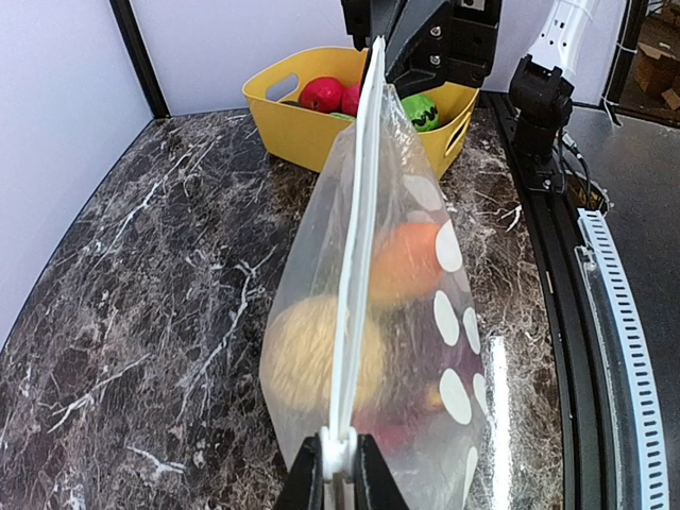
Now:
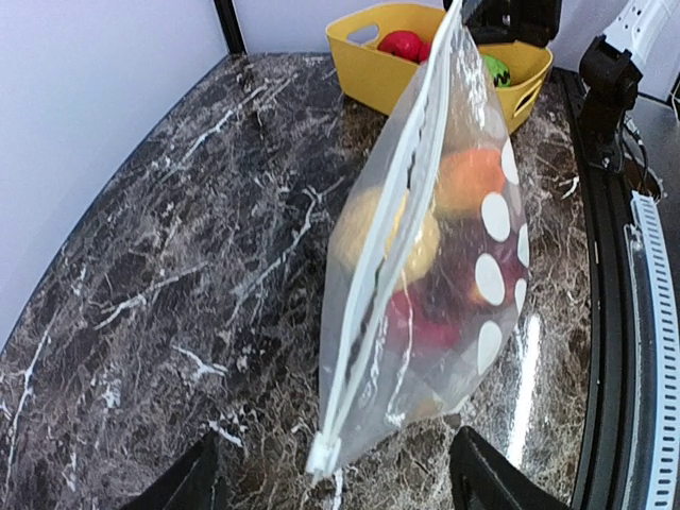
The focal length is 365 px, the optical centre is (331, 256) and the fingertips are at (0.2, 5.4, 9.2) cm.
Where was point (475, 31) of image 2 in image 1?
[400, 81]
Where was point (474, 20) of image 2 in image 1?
[398, 68]
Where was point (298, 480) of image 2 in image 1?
out of view
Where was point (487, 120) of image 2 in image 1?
[419, 190]
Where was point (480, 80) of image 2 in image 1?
[409, 145]
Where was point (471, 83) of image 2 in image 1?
[399, 151]
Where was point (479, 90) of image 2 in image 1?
[408, 157]
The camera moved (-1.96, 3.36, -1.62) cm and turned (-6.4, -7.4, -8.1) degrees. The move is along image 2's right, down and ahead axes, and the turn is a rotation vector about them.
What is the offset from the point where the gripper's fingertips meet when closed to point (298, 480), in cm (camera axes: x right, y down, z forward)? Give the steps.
Same point in image 1: out of view, so can't triangulate
Depth ≈ 26.8 cm
Right of the camera ≈ -2.8 cm
Down from the camera ≈ 18.9 cm
Offset = (right, down, depth) − fingertips = (-2.8, 18.9, 26.8) − (0.2, 5.4, 9.2) = (-3.0, 13.5, 17.6) cm
Between the fingers? no
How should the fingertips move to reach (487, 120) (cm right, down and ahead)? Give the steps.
Same point in image 1: (419, 190)
Lens distortion: too large to triangulate
Depth ≈ 19.3 cm
Right of the camera ≈ 9.3 cm
Down from the camera ≈ -8.1 cm
Offset = (right, down, depth) − fingertips = (9.3, -8.1, 19.3) − (0.2, 5.4, 9.2) = (9.1, -13.5, 10.1) cm
Between the fingers? no
